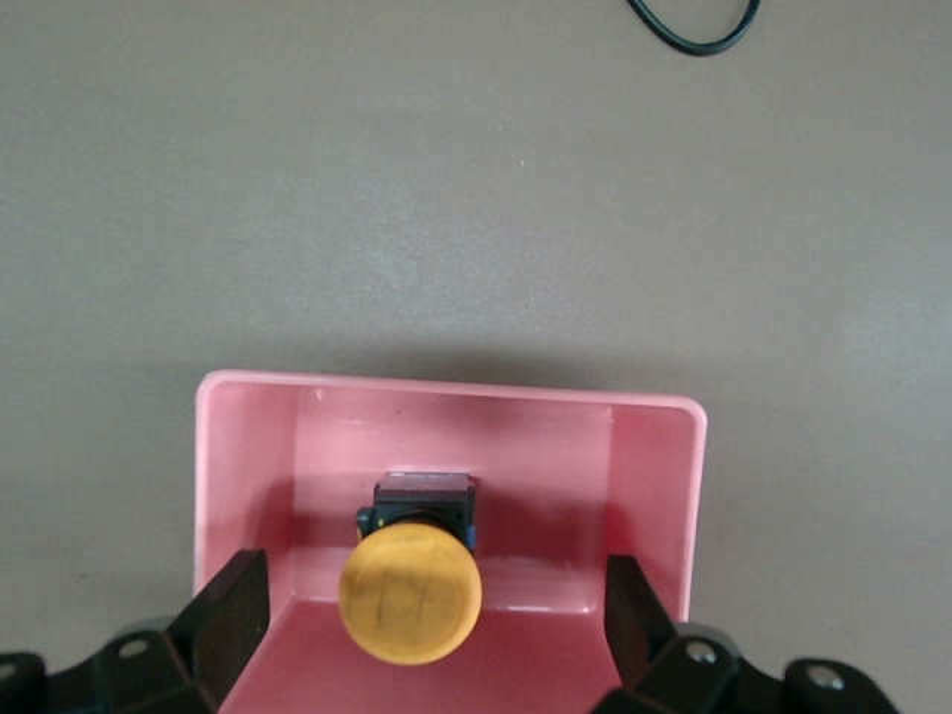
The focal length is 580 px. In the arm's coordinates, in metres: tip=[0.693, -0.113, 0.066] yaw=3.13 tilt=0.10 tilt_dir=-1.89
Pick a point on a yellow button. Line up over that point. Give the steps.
Yellow button: pixel (411, 588)
Where the gripper would land: (441, 568)
Gap right in the image ≈ -0.008 m
Gap up in the image ≈ -0.001 m
Image right, in the arm's axes = (cos(yaw), sin(yaw)) = (cos(3.13), sin(3.13)) = (-1.000, 0.012)
Image up, in the arm's axes = (-sin(yaw), cos(yaw)) = (-0.012, -1.000)
Move = gap right * image right + gap up * image up = -0.008 * (-1.000, 0.012) + (-0.001) * (-0.012, -1.000) = (0.008, 0.001) m
Goal = tip + move = (0.693, -0.113) + (0.008, 0.001) = (0.701, -0.112) m
Distance to move = sqrt(0.008^2 + 0.001^2) = 0.008 m
Lined up already (within 0.02 m)? 0.008 < 0.02, so yes
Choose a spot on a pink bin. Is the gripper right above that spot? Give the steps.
Pink bin: pixel (586, 476)
Where the gripper would land: (441, 568)
Gap right in the image ≈ 0.057 m
Gap up in the image ≈ 0.010 m
Image right, in the arm's axes = (cos(yaw), sin(yaw)) = (cos(3.13), sin(3.13)) = (-1.000, 0.012)
Image up, in the arm's axes = (-sin(yaw), cos(yaw)) = (-0.012, -1.000)
Move = gap right * image right + gap up * image up = 0.057 * (-1.000, 0.012) + 0.010 * (-0.012, -1.000) = (-0.057, -0.009) m
Goal = tip + move = (0.693, -0.113) + (-0.057, -0.009) = (0.636, -0.122) m
Distance to move = sqrt((-0.057)^2 + (-0.009)^2) = 0.058 m
Lined up (within 0.02 m)? 0.058 >= 0.02, so no
